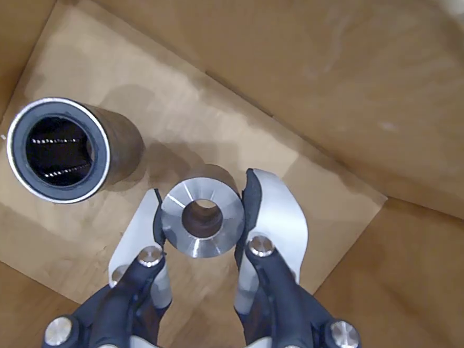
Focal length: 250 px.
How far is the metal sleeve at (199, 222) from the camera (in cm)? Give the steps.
Physical span ≈ 3.5 cm
Opposite edges: (191, 256), (211, 178)
Apparent span = √((211 − 191)² + (256 − 178)²) = 81 px
Distance = focal length × physical span / apparent span = 250 × 3.5 / 81 = 10.8 cm
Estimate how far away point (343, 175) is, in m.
0.19
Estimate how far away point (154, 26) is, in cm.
14.3
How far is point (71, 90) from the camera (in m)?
0.18
